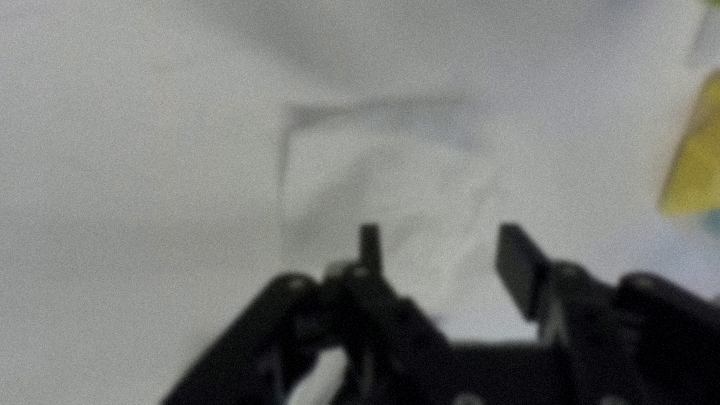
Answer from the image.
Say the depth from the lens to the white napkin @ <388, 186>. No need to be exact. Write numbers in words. Two hundred forty-four millimetres.
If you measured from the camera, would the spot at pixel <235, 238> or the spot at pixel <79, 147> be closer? The spot at pixel <79, 147>.
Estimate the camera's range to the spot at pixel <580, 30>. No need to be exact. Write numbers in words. Two hundred eighteen millimetres.
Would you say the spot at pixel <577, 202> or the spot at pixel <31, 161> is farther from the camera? The spot at pixel <577, 202>.
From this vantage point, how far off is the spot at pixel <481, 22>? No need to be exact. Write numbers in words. One hundred ninety-four millimetres.
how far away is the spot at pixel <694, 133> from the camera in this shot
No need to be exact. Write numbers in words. Three hundred sixteen millimetres.
